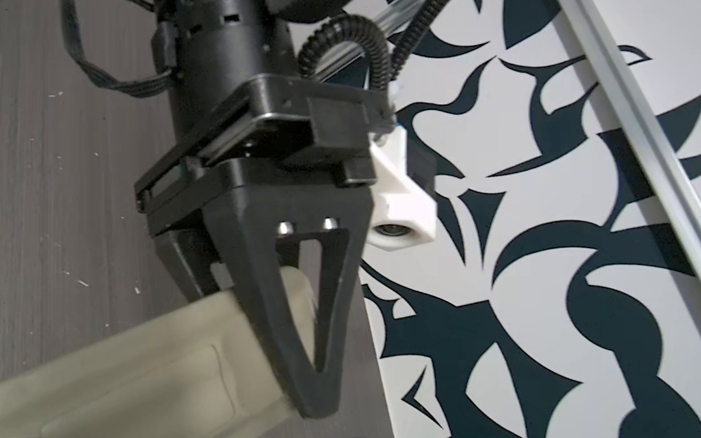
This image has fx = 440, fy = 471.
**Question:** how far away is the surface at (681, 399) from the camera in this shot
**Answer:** 616 mm

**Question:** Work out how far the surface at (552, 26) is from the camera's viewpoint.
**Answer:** 741 mm

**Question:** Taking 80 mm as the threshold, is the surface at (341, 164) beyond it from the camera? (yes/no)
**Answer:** yes

